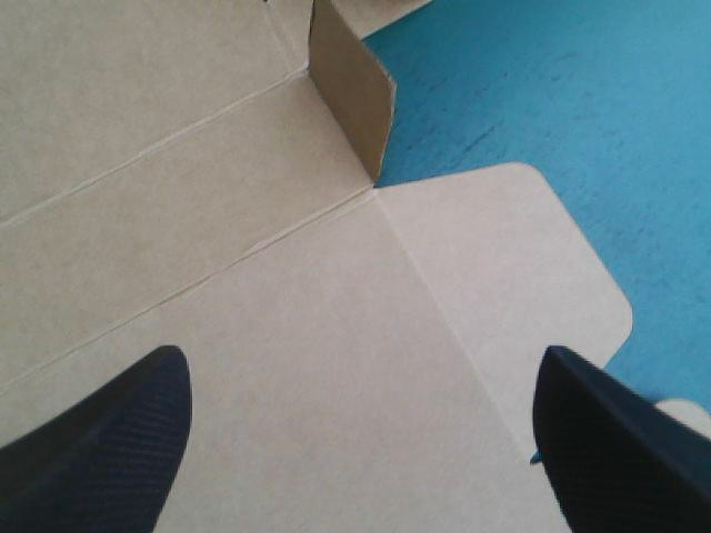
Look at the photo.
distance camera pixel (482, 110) 14.3 in
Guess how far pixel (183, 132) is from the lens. 14.6 in
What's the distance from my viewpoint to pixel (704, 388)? 12.5 in
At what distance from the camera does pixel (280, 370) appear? 12.9 in
